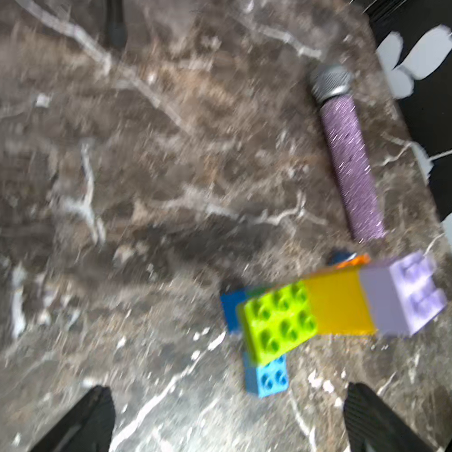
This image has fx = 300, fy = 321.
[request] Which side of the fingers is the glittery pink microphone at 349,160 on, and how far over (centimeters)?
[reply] right: 16.5 cm
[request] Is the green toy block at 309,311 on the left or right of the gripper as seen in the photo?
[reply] right
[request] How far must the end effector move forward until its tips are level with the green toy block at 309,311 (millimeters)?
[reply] about 79 mm
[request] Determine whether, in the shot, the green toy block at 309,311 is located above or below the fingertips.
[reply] above
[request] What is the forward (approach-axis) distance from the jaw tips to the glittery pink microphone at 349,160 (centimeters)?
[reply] about 32.6 cm
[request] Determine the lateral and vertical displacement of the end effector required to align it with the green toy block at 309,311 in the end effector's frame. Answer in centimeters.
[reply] right: 5.2 cm / down: 3.8 cm
